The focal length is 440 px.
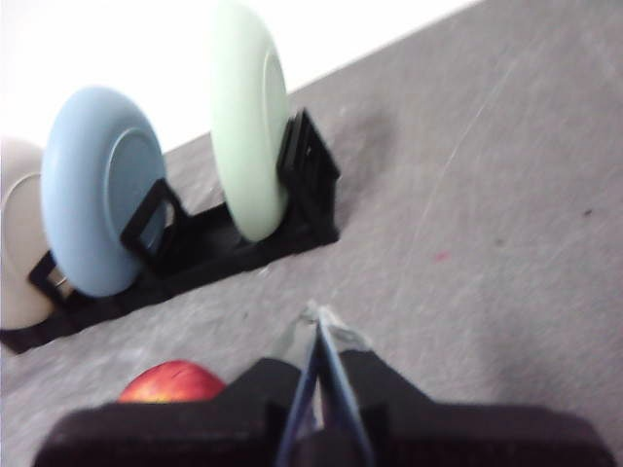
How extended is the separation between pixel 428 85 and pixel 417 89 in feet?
0.045

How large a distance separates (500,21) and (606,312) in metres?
0.460

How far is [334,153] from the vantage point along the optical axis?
0.497 meters

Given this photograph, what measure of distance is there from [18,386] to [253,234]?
30.1cm

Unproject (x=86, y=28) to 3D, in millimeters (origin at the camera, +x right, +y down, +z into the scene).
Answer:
(-381, -333, 719)

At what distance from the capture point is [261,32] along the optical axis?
32.6 centimetres

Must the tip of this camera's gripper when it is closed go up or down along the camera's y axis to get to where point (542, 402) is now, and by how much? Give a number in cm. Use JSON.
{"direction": "down", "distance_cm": 5.2}

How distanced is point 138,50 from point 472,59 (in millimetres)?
542

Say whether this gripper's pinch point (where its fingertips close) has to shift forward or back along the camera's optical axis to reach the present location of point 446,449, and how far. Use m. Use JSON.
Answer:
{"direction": "back", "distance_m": 0.080}

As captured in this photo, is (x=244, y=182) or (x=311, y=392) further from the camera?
(x=244, y=182)

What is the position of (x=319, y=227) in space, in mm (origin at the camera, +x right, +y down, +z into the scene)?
(0, -4, 365)

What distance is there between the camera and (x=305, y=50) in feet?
2.400

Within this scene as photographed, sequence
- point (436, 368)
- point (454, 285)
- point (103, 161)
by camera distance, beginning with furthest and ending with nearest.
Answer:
point (103, 161) → point (454, 285) → point (436, 368)

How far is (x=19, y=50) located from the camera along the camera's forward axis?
739mm

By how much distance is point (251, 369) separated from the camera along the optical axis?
0.091 m

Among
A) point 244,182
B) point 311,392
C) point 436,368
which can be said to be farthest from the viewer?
point 244,182

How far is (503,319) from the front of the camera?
243mm

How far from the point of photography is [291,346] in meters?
0.101

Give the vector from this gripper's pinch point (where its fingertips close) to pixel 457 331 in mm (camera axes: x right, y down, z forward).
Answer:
(79, 31, 117)

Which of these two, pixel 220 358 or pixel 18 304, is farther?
pixel 18 304

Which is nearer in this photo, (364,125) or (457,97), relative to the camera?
(457,97)

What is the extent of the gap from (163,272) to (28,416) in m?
0.166

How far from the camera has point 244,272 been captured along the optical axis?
40.1cm

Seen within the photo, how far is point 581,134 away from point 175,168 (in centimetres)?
59.8

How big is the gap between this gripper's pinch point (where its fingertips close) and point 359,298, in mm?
177

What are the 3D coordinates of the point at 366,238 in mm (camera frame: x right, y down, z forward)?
(38, 5, 355)

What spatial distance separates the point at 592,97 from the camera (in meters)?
0.351
